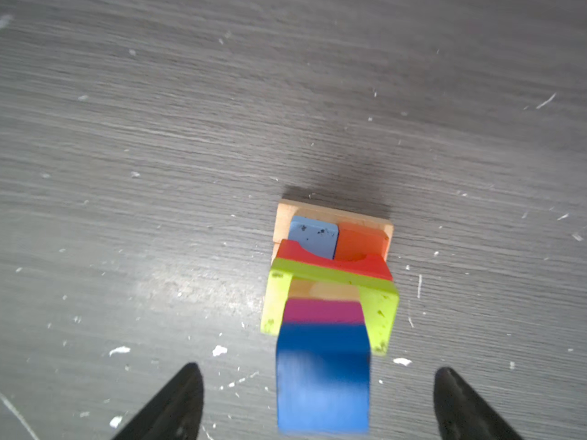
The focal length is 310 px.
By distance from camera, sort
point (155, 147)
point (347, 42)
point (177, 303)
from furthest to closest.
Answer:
point (177, 303), point (155, 147), point (347, 42)

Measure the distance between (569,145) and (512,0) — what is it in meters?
0.090

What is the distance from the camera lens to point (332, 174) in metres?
0.198

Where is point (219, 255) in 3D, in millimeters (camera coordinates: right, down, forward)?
(-50, 22, 220)

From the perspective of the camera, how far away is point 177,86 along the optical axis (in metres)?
0.197

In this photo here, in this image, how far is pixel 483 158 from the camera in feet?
0.603

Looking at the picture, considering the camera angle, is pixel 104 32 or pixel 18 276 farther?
pixel 18 276

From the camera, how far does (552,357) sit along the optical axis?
0.210 metres

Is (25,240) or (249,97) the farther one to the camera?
(25,240)

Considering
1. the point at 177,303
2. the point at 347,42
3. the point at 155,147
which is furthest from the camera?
the point at 177,303

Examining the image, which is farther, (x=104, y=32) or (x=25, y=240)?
(x=25, y=240)

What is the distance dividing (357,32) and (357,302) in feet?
0.481

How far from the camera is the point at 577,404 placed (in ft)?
0.710

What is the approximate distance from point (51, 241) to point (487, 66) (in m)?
0.309

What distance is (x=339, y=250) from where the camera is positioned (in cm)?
18.1

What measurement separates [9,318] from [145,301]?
106 millimetres

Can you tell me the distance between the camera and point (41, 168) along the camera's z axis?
22.1 cm

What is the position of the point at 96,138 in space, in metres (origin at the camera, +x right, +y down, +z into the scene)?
(-0.127, -0.051, 0.211)

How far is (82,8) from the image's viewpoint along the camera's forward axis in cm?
19.3

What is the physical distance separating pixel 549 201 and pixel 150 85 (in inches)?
10.47

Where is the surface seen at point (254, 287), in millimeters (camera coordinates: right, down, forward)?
(-26, 44, 223)

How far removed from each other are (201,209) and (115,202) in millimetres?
58

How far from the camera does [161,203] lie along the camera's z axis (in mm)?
216
